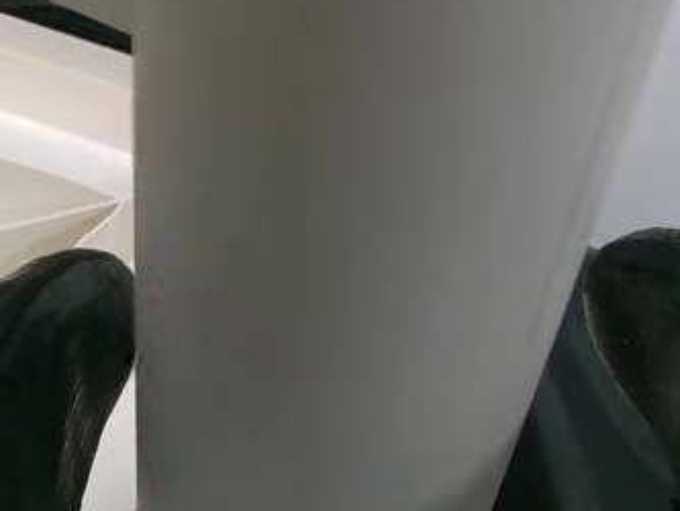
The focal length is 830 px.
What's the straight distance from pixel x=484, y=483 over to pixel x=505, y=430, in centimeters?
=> 0.6 cm
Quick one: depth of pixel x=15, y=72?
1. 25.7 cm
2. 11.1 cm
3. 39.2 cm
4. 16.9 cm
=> 3
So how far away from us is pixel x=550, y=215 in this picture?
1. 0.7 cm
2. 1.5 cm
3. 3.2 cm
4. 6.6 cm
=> 4
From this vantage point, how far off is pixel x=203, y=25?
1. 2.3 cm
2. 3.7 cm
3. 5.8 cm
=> 3
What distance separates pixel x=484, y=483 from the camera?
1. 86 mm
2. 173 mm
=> 1
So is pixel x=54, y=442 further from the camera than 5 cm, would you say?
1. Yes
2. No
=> 1
